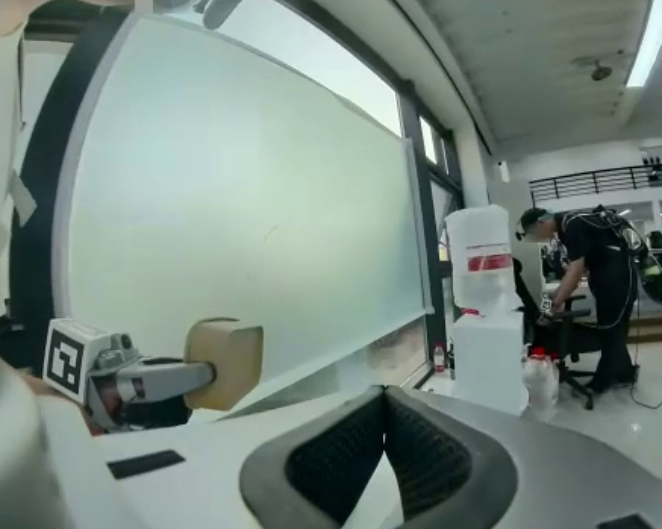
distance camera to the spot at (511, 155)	2.5 metres
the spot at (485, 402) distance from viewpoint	0.7 metres
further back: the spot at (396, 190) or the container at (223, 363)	the spot at (396, 190)
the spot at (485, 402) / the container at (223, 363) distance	1.0 metres
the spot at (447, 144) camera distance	2.1 metres
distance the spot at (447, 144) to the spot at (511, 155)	1.4 metres
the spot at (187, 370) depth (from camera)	0.2 metres
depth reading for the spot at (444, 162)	2.1 metres
